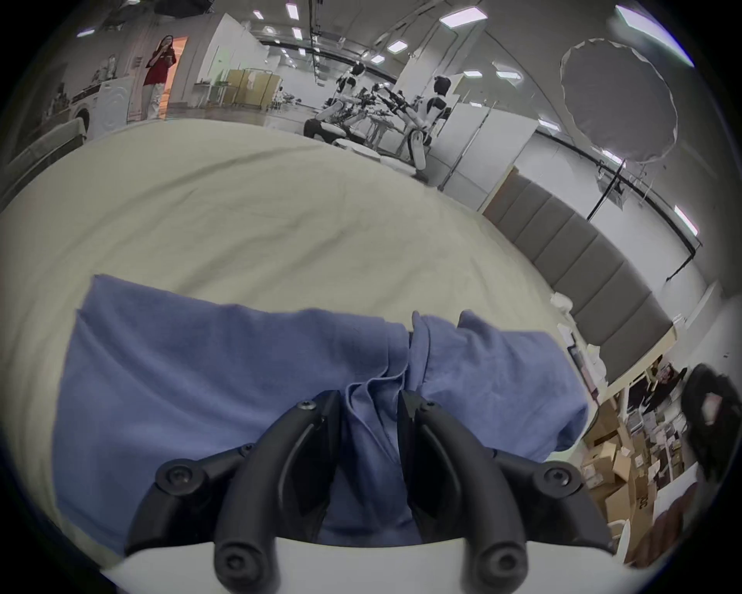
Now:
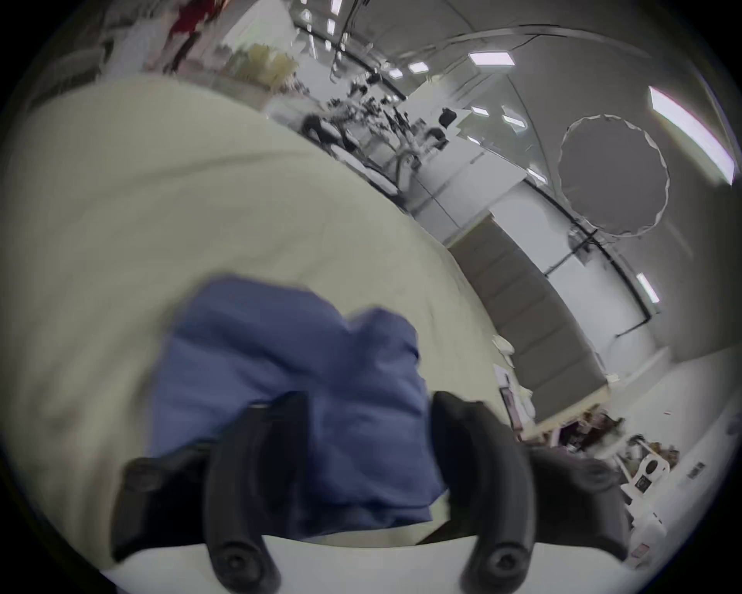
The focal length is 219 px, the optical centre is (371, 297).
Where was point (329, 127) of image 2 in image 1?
[331, 127]
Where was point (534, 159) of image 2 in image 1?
[541, 108]
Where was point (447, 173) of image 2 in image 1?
[460, 143]
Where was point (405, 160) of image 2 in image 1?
[414, 138]
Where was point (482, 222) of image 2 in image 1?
[508, 178]
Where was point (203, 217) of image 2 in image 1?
[207, 215]
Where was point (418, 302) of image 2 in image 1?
[464, 265]
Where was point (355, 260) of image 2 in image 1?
[384, 230]
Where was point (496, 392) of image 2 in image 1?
[565, 353]
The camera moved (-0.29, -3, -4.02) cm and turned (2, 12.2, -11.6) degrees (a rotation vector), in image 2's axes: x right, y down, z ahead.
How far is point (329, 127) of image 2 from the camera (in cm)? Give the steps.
In image 1: (331, 127)
Lens distortion: too large to triangulate
Depth by eye ≈ 276.4 cm
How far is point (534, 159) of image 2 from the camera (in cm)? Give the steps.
In image 1: (541, 108)
Lens distortion: too large to triangulate
Depth by eye ≈ 580.0 cm
